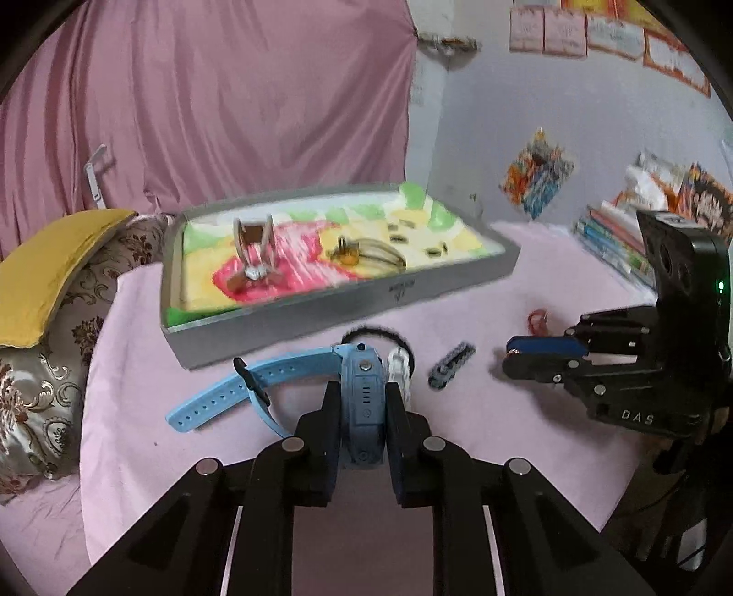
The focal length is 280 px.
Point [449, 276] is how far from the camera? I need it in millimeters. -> 231
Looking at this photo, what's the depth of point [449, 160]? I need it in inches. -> 51.6
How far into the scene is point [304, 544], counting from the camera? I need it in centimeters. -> 9.7
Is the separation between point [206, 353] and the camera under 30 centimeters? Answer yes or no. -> Yes
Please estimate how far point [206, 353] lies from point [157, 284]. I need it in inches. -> 5.4
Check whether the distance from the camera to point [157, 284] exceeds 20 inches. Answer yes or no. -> No
